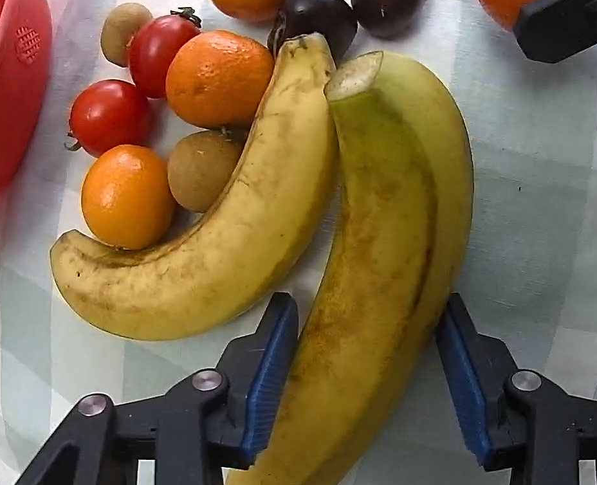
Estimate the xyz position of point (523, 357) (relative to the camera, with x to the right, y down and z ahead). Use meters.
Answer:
(0.066, 0.037, 0.103)

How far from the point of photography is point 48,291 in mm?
156

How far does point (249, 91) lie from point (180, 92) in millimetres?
21

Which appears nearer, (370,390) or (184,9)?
(370,390)

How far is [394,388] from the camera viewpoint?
95 mm

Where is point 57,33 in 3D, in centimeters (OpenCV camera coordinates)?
(-13.1, -10.1, 15.8)

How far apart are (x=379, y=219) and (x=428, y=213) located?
11 mm

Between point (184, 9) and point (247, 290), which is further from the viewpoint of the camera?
point (184, 9)

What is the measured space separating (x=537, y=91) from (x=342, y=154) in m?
0.068

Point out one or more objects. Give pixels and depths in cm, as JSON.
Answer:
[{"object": "speckled banana", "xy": [211, 229], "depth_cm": 10.4}, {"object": "greenish banana", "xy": [378, 255], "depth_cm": 8.8}]

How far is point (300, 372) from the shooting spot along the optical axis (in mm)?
97

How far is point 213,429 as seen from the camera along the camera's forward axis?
6.9 centimetres

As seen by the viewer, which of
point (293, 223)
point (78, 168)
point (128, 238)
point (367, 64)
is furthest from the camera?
point (78, 168)

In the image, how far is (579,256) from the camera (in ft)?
0.318

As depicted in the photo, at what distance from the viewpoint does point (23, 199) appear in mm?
161

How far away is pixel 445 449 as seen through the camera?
0.359ft

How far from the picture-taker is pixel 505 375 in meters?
0.072

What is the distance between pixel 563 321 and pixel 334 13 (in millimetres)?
116
